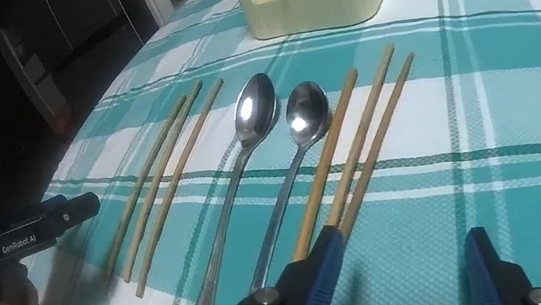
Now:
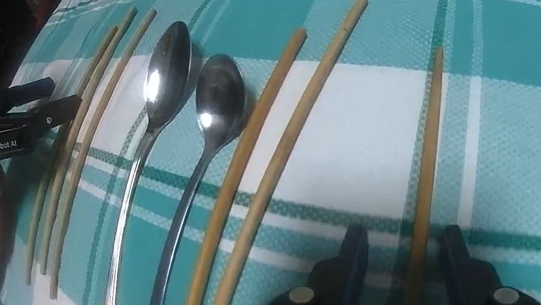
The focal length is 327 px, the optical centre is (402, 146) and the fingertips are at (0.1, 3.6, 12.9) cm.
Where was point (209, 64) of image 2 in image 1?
[298, 89]
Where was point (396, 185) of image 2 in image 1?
[441, 137]
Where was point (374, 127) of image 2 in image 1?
[418, 111]
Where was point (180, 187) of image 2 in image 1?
[281, 176]
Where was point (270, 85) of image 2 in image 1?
[341, 103]
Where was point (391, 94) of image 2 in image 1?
[423, 93]
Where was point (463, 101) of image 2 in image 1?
[472, 86]
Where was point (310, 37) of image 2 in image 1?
[360, 73]
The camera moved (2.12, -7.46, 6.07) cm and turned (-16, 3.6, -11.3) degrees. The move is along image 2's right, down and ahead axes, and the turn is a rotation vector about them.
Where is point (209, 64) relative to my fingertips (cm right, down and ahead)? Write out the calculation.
Match in image 1: (298, 89)
Lens distortion: significant, but it mostly cancels in the depth
With the camera's turn undone = (298, 89) rotated by (16, -3.6, 11.3) degrees = (287, -40)
Disparity in y = -40 - 64 = -104 px
Pixels from centre = -40 - 146 = -186 px
Depth = (focal length * move down - pixels from centre * move ahead) / disparity = (327 * (-7.46) - (-186) * 6.07) / (-104) = (-2439.42 - (-1129.02)) / (-104) = -1310.4 / (-104) = 12.6 cm
Right of the camera: about -8.7 cm
Down from the camera: about -3.7 cm
Offset = (right, down, depth) - fingertips = (-8.7, -3.7, 12.6) - (0.1, 3.6, 12.9) = (-8.8, -7.3, -0.3) cm
Would the fingertips close on that exact spot? no
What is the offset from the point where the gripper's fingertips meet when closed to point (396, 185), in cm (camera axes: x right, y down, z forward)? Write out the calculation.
Match in image 1: (441, 137)
Lens distortion: small
With the camera's turn undone = (441, 137) rotated by (16, -3.6, 11.3) degrees = (432, 50)
Disparity in y = 50 - 185 = -135 px
Pixels from centre = 50 - 146 = -96 px
Depth = (focal length * move down - pixels from centre * move ahead) / disparity = (327 * (-7.46) - (-96) * 6.07) / (-135) = (-2439.42 - (-582.72)) / (-135) = -1856.7 / (-135) = 13.8 cm
Right of the camera = (x - centre x) * depth / focal length = (396 - 402) * 13.8 / 327 = -0.3 cm
Down from the camera = (y - centre y) * depth / focal length = (185 - 146) * 13.8 / 327 = 1.6 cm
Offset = (right, down, depth) - fingertips = (-0.3, 1.6, 13.8) - (0.1, 3.6, 12.9) = (-0.4, -2.0, 0.9) cm
Would the fingertips close on that exact spot? maybe
